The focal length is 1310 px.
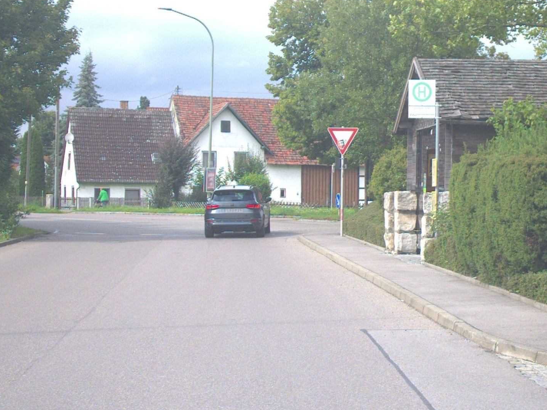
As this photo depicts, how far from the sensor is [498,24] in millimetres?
31985

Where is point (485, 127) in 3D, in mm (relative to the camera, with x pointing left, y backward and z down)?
(-3758, -23291, -1379)

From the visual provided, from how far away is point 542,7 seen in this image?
32834mm

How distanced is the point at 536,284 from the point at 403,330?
7.11ft

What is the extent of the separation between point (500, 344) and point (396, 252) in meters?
15.8

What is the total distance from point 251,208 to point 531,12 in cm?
1081

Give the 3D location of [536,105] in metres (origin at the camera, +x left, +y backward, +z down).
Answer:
(-4.55, -22.67, -1.72)

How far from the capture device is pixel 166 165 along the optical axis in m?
76.9

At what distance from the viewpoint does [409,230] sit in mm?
27174

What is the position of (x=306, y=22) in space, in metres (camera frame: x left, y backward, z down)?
(-1.35, -54.00, -7.46)

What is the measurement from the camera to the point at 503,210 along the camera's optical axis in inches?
663

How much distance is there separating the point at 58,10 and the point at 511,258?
25048mm

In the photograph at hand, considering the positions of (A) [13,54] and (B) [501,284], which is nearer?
(B) [501,284]

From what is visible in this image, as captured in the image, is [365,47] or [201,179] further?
[201,179]

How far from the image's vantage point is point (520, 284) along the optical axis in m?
16.5

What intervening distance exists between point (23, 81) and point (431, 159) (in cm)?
1460

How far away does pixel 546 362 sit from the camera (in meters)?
11.2

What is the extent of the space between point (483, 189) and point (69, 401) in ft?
32.1

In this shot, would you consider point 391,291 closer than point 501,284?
No

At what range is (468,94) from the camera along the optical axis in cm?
2388

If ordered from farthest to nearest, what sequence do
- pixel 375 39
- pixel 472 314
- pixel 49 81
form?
pixel 49 81, pixel 375 39, pixel 472 314

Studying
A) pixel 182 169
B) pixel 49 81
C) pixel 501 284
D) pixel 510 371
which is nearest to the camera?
pixel 510 371

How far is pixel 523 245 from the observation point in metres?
15.9
